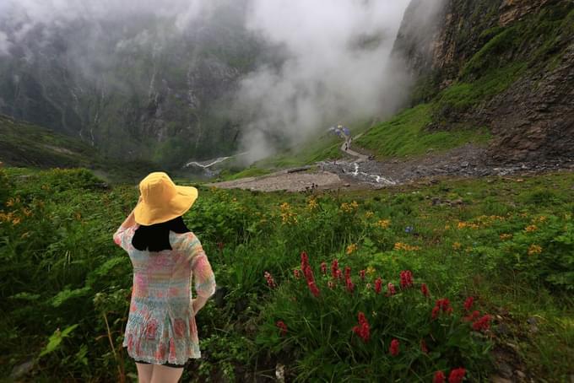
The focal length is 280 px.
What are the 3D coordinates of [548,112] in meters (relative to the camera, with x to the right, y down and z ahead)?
(22.87, -6.91, 24.39)

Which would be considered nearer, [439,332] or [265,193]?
[439,332]

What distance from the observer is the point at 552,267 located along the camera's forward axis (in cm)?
434

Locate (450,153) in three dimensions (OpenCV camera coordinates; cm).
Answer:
(2037, -479, 3475)

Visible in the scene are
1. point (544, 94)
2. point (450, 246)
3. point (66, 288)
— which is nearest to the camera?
point (66, 288)

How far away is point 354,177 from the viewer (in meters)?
37.4

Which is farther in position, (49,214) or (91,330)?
(49,214)

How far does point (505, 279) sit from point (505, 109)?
37568mm

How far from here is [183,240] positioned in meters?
2.82

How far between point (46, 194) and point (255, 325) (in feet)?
31.5

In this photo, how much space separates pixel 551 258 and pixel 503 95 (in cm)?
4002

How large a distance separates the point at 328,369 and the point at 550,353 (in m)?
2.21

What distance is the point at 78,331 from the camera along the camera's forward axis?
3830 mm

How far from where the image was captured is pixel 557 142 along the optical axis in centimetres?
2261

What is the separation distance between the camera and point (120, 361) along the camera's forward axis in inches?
132

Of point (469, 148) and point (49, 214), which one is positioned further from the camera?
point (469, 148)

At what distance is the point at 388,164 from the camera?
45.3 metres

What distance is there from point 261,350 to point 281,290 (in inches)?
29.3

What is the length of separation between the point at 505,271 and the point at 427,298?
9.43ft

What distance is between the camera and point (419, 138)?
1895 inches

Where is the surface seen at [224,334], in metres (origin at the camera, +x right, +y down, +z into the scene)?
(-0.88, 2.01, 3.92)

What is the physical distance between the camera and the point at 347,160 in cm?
6412

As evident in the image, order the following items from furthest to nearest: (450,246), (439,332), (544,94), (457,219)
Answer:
1. (544,94)
2. (457,219)
3. (450,246)
4. (439,332)
